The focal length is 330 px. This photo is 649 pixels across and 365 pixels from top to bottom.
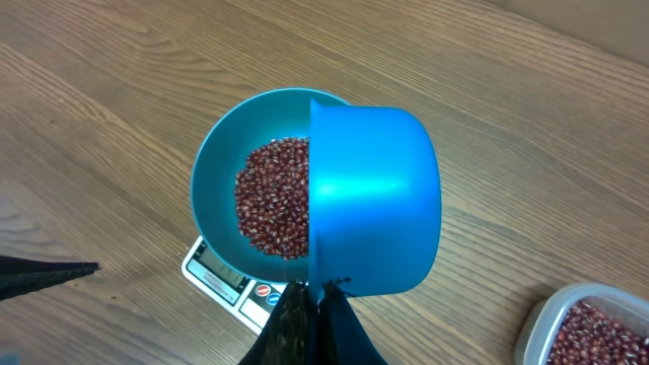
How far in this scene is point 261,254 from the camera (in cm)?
29.8

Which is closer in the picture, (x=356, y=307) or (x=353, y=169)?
(x=353, y=169)

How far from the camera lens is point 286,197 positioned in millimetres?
310

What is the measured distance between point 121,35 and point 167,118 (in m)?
0.153

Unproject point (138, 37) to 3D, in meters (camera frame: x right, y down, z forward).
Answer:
(-0.251, -0.197, 0.447)

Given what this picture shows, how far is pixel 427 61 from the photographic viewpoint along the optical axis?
40.2 cm

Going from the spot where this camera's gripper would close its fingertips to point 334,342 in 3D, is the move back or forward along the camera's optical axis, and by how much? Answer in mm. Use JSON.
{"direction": "back", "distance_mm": 33}

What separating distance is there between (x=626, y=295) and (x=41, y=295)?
565 millimetres

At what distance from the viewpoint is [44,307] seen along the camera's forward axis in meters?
0.362

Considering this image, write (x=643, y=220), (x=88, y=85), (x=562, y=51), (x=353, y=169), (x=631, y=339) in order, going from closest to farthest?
1. (x=353, y=169)
2. (x=631, y=339)
3. (x=643, y=220)
4. (x=562, y=51)
5. (x=88, y=85)

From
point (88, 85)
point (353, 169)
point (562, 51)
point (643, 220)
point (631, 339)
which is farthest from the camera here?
point (88, 85)

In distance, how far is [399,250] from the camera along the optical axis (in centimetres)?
9.0

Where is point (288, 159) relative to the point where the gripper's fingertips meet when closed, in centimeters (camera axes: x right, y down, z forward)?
(-3.3, -5.6, 23.2)

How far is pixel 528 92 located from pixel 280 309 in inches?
16.44

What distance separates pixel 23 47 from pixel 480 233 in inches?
25.23

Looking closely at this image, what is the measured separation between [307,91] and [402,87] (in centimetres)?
15.7

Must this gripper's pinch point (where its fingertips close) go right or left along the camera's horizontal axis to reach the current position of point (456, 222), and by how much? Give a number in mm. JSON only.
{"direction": "right", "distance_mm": 144}

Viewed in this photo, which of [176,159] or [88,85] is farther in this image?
[88,85]

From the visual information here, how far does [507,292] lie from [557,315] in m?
0.075

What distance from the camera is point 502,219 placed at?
13.62 inches

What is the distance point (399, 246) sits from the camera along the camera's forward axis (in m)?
0.090

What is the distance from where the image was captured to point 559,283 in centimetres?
32.5

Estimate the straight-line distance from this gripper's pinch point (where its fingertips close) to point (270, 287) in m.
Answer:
0.251

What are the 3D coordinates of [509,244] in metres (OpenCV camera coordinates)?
(0.195, 0.066, 0.339)

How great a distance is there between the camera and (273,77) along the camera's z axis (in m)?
0.413

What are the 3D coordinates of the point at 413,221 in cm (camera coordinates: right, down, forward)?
(2.5, 1.1, 8.9)

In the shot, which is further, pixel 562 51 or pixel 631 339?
pixel 562 51
